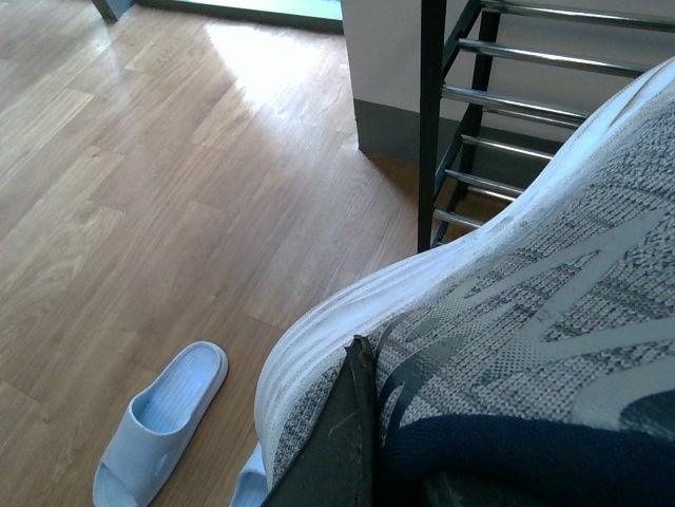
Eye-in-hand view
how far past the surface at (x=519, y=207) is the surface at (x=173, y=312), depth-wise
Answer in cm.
61.7 cm
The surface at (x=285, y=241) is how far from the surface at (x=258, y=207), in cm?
11.1 cm
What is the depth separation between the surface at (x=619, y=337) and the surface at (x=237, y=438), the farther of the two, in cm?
56.3 cm
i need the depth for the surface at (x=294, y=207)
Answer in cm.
86.1 cm
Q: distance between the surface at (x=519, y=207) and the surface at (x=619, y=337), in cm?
9.2 cm
